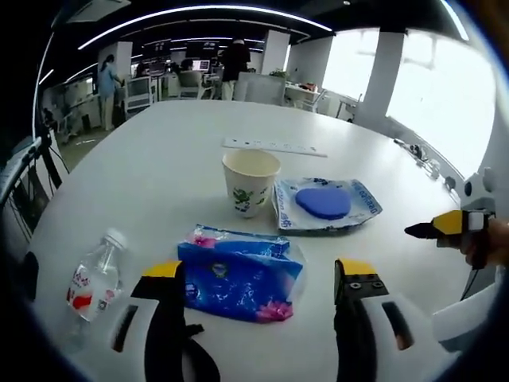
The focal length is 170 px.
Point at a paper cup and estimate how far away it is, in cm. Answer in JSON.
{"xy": [253, 191], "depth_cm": 20.3}
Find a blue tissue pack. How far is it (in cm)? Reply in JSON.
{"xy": [241, 274], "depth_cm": 15.9}
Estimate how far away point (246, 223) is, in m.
0.235
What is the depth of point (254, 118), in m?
0.628
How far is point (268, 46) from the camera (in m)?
4.099
